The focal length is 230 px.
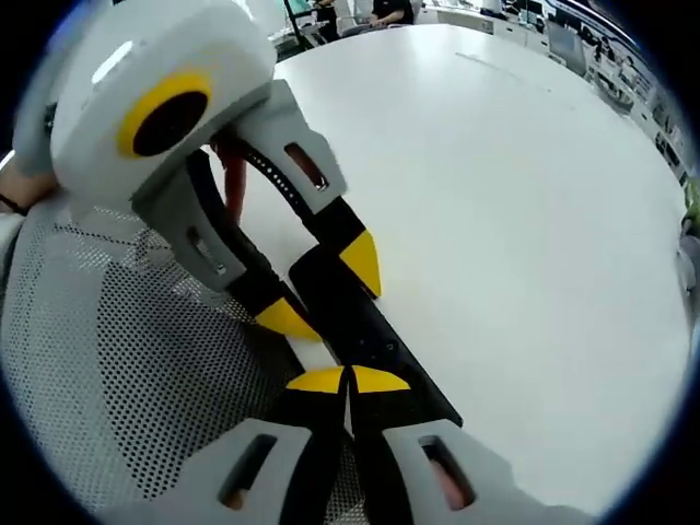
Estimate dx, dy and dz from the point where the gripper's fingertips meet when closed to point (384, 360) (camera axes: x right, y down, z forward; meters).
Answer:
(0.012, 0.006, 0.007)

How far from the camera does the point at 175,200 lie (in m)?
0.075

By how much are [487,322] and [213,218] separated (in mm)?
180

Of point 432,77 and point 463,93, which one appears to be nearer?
point 463,93

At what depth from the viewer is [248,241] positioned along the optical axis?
118mm

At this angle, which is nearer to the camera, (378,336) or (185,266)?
(185,266)

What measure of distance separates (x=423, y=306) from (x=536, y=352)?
3.97 inches

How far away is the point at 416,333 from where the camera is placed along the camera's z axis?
0.491 ft

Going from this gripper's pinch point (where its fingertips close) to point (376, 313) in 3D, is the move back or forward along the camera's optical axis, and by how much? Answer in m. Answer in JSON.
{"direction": "forward", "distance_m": 0.023}

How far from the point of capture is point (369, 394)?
0.081m

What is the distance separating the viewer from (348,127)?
10.29 inches

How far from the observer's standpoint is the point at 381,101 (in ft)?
0.913

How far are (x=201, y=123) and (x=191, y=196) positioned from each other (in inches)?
1.56

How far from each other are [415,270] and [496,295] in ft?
0.219

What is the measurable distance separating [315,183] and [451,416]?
160 mm

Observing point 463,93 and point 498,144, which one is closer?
point 498,144

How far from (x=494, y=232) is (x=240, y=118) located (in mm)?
194

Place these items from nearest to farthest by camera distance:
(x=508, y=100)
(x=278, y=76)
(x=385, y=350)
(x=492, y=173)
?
(x=385, y=350), (x=492, y=173), (x=508, y=100), (x=278, y=76)

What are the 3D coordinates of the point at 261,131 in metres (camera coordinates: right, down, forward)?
(-0.037, -0.056, 0.083)

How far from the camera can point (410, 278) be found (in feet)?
0.546

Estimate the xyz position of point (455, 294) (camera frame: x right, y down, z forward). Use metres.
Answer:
(0.078, 0.023, 0.153)

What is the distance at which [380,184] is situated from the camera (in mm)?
209

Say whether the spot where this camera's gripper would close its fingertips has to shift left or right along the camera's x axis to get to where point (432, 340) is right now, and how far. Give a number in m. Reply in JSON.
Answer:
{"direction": "right", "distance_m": 0.047}

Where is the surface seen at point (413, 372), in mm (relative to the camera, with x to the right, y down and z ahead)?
(41, 69, 129)

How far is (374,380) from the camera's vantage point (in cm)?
9.2

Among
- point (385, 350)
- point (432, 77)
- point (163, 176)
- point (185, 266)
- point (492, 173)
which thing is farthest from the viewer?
point (432, 77)

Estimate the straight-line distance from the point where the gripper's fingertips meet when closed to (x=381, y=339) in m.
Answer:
0.018
